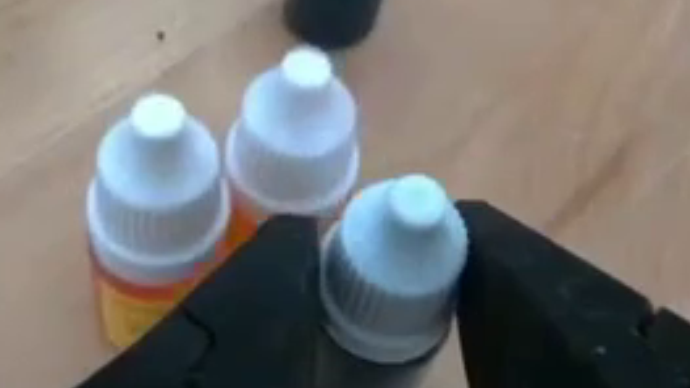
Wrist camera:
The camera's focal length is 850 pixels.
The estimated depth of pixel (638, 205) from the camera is sixteen centimetres.
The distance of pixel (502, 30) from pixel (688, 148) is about four centimetres.
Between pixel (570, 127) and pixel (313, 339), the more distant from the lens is pixel (570, 127).
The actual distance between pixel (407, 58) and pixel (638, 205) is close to five centimetres.
